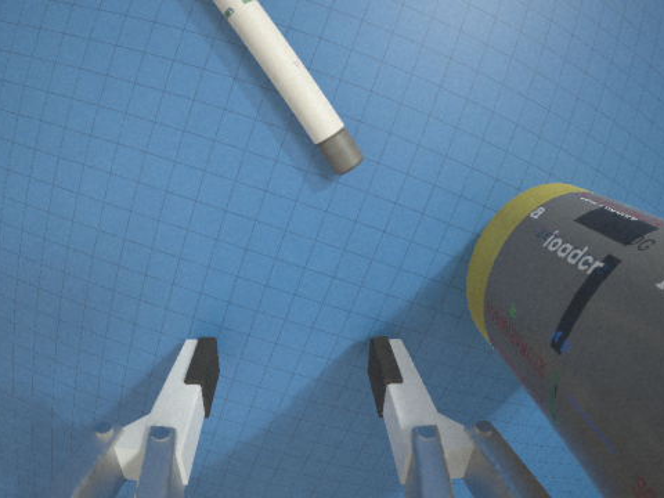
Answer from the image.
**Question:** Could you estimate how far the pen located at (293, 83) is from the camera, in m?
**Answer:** 0.112 m from the camera.

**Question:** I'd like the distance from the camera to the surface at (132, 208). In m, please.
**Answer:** It's 0.128 m away.

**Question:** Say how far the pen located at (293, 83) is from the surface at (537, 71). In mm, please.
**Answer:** Around 80 mm.

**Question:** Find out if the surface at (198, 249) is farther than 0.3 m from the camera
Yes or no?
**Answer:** No

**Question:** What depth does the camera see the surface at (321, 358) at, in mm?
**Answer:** It's 150 mm away.

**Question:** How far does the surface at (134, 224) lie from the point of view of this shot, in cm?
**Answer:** Maybe 12.9 cm.

